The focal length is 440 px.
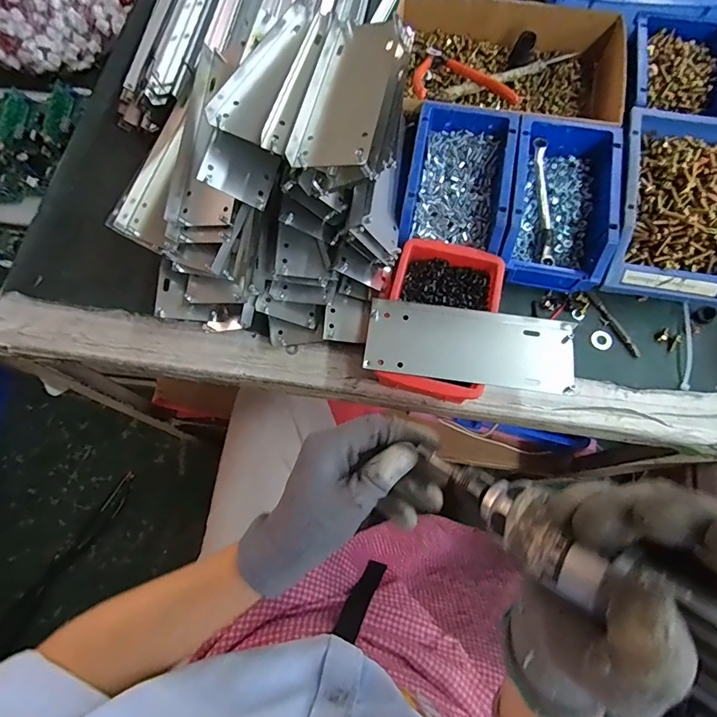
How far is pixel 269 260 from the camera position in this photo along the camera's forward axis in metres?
0.429

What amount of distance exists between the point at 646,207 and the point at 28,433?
1461 millimetres

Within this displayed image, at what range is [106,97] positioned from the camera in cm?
55.1

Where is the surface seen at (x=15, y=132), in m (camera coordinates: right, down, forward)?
(-0.470, -0.309, 0.604)

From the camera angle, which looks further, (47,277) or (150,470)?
(150,470)

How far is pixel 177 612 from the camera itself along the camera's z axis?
12.17 inches

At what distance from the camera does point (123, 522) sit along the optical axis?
1.140 metres

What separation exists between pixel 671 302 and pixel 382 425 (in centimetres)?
35.2

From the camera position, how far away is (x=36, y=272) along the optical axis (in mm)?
477

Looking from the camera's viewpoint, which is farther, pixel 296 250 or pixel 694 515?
pixel 296 250

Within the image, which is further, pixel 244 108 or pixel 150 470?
pixel 150 470

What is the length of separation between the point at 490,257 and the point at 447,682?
439 millimetres

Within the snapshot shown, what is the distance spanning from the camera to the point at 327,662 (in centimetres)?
34.5

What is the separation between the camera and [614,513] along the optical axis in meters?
0.190

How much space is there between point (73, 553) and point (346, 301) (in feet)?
3.627

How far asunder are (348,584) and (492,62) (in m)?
0.665

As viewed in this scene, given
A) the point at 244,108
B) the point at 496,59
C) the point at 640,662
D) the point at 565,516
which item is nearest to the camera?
the point at 640,662

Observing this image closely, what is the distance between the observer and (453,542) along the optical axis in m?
0.764

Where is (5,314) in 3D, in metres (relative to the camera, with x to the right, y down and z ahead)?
(-0.373, -0.047, 0.466)

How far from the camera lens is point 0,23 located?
599 millimetres

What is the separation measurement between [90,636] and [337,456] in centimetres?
22.4

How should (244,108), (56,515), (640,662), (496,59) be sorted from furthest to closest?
1. (56,515)
2. (496,59)
3. (244,108)
4. (640,662)

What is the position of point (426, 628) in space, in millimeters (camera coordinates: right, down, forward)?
(78, 311, 508)
